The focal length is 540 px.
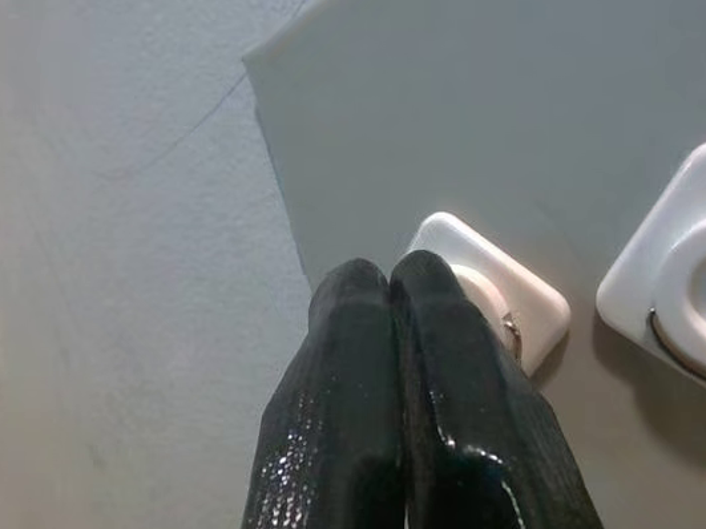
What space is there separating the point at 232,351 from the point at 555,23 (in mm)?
174

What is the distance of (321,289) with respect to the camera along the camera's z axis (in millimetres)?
93

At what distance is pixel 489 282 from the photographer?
125mm

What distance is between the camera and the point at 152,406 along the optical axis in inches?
11.53

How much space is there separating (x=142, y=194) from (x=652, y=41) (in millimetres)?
213

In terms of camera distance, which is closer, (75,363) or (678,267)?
(678,267)

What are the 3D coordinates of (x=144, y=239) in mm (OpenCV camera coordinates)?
(-99, -12, 256)

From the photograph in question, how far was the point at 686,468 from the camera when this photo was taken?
0.11 meters

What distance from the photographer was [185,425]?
272 mm

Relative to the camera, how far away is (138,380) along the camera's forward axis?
297mm

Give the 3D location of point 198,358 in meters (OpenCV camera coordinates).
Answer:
(-0.071, 0.043, 0.248)

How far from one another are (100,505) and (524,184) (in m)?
0.39

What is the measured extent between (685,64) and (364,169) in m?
0.08

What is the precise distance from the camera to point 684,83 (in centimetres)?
9.5

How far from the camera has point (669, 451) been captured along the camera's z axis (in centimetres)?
10.9

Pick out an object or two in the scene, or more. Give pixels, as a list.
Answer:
- thin metal ring [511,330]

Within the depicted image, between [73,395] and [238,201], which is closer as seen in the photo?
[238,201]

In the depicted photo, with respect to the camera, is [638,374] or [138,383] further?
[138,383]
